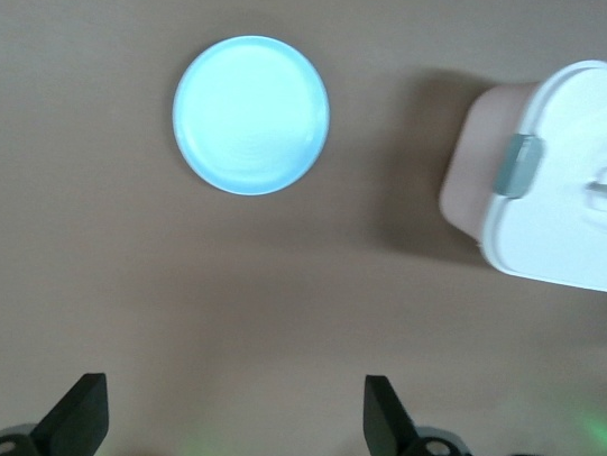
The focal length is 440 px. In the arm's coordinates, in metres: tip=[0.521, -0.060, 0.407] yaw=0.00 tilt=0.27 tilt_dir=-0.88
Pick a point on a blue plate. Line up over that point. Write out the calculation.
Blue plate: at (250, 115)
Where the gripper would land: (198, 193)
Gap right in the image ≈ 0.069 m
Gap up in the image ≈ 0.094 m
Image right, in the arm's axes = (cos(yaw), sin(yaw)) = (cos(0.00), sin(0.00)) = (1.000, 0.000)
Image up, in the arm's axes = (-sin(yaw), cos(yaw)) = (0.000, 1.000)
Move = gap right · image right + gap up · image up = 0.069 · (1.000, 0.000) + 0.094 · (0.000, 1.000) = (0.069, 0.094) m
Goal = tip + move = (0.521, -0.060) + (0.069, 0.094) = (0.590, 0.034) m
Distance to move = √(0.069² + 0.094²) = 0.117 m
Lined up before the move (within 0.02 m)? 0.117 ≥ 0.02, so no
